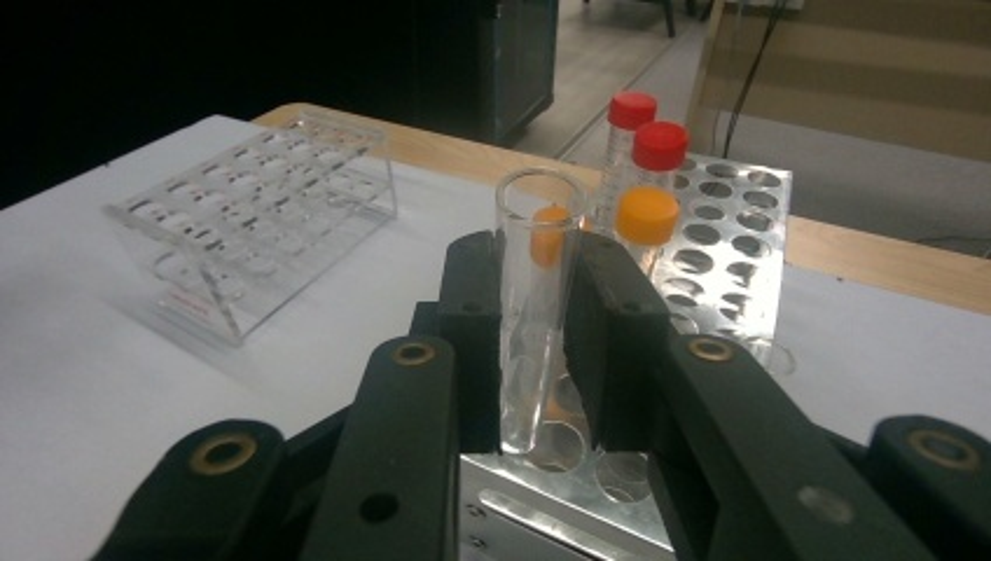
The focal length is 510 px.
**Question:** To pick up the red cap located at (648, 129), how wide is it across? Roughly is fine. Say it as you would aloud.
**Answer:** Twenty-one millimetres.

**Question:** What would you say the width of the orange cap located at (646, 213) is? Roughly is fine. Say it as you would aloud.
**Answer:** Twenty millimetres.

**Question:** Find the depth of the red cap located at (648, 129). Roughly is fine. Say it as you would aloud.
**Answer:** Two hundred three millimetres.

